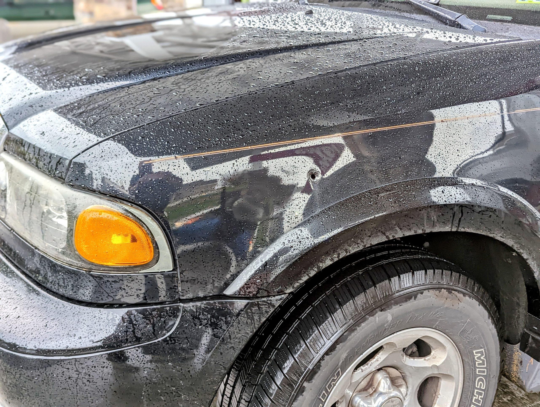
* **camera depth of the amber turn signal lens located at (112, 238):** 1.57 m
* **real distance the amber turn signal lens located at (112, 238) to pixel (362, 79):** 0.74 m
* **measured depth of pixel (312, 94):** 1.67 m
